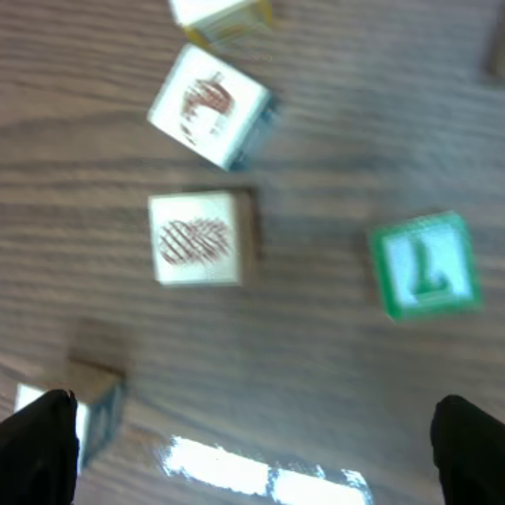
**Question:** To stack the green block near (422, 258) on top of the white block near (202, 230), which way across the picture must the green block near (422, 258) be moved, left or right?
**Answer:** Left

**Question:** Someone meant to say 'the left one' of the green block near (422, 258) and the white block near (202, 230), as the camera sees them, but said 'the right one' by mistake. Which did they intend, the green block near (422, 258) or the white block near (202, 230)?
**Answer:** The white block

